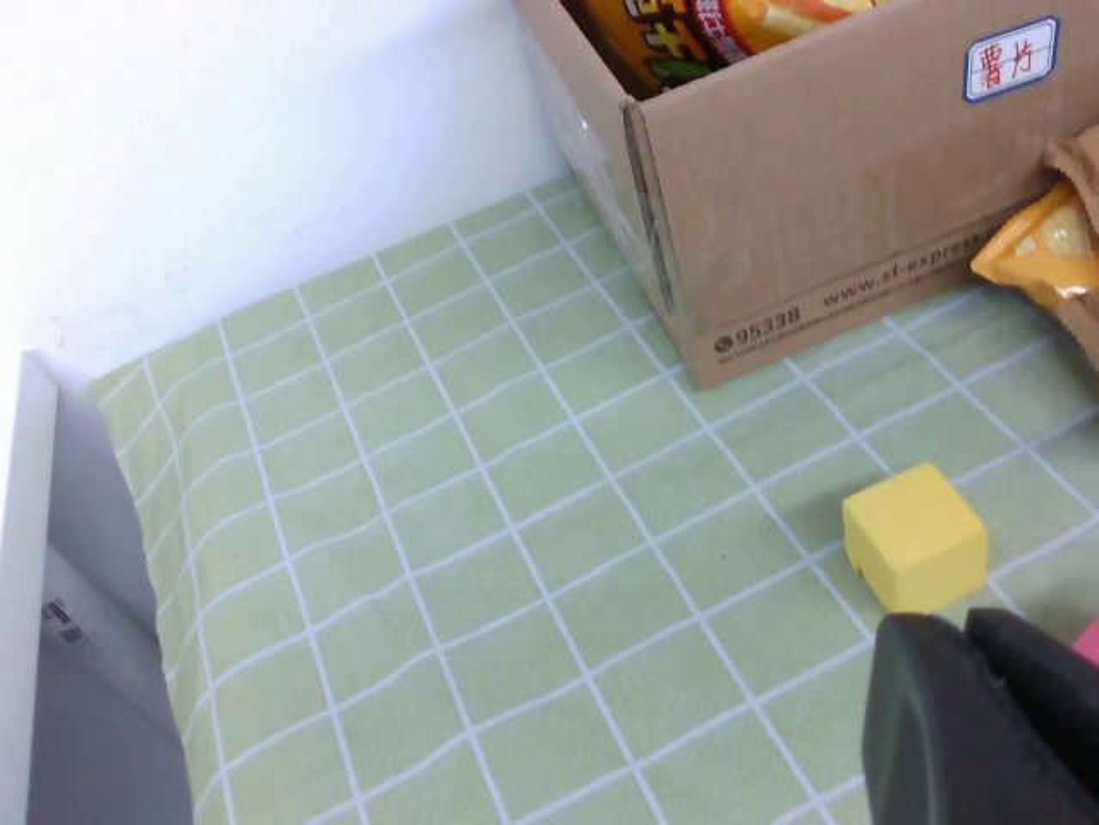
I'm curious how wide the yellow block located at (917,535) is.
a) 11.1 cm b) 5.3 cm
b

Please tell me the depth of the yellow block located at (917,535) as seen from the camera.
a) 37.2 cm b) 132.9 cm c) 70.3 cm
a

